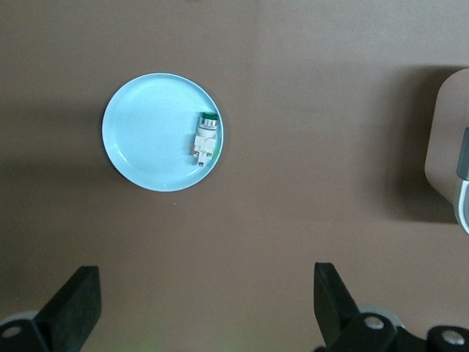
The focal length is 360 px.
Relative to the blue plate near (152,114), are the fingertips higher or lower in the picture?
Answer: Lower.
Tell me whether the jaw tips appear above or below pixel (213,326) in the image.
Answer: Above.
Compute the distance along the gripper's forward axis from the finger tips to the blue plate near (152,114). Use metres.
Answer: 0.405 metres.
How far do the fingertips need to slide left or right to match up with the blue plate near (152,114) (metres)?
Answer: Left by 0.114 metres.
